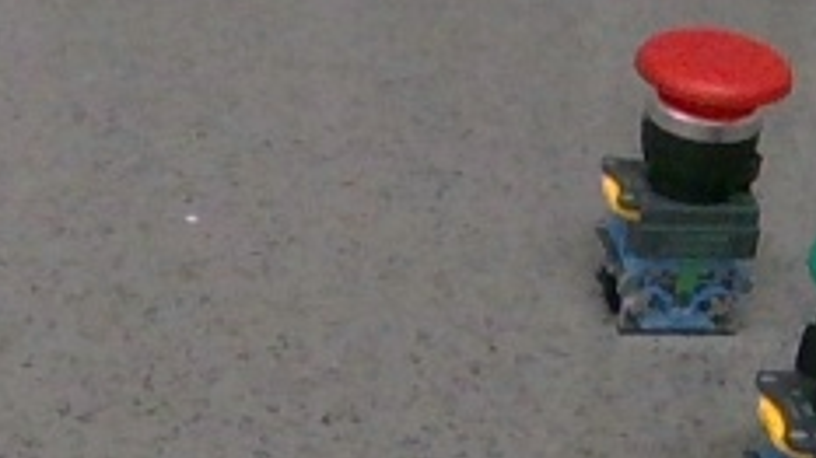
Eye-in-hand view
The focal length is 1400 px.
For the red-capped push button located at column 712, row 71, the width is 35 millimeters.
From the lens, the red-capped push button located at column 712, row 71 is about 339 millimeters away.
